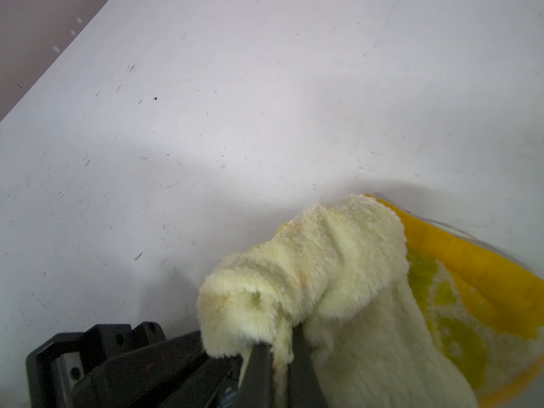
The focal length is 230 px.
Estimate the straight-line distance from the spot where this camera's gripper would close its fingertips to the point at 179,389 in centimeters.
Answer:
5.4

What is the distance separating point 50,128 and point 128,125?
0.16 m

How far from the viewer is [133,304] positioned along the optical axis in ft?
0.63

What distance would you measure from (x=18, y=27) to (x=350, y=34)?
0.61 metres

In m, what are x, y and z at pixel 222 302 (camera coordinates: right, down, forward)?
(-0.019, 0.035, 0.088)

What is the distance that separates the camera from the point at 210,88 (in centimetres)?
25.8

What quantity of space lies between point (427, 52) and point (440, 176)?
111 mm

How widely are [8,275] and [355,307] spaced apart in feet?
1.15

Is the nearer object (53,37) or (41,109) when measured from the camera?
(41,109)

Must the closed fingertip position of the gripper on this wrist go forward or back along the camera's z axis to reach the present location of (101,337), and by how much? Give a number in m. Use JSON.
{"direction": "forward", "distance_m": 0.034}

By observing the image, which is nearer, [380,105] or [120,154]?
[380,105]

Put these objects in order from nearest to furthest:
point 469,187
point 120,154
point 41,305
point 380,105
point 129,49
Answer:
1. point 469,187
2. point 380,105
3. point 41,305
4. point 120,154
5. point 129,49

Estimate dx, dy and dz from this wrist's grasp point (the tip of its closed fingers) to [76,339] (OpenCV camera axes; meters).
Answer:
(-0.105, 0.016, 0.027)

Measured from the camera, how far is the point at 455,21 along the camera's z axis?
0.624 feet

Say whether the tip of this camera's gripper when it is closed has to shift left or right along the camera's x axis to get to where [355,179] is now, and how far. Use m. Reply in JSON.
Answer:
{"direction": "right", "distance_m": 0.058}

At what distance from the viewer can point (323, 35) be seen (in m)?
0.23

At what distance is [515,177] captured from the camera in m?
0.14

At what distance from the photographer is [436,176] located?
150 mm

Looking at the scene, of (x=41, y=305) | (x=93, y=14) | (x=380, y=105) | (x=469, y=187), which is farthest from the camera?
(x=93, y=14)

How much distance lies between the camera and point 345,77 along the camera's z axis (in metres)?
0.20

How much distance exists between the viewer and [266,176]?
19.2 cm

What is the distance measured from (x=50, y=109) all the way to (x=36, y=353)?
0.40m

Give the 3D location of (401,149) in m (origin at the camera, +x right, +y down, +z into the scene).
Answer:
(0.095, -0.037, 0.165)

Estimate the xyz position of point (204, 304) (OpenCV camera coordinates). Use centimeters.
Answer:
(-2.6, 3.7, 9.2)

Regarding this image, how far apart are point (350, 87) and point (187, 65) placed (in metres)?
0.21

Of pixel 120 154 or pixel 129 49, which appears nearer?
pixel 120 154

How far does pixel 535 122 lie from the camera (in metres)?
0.14
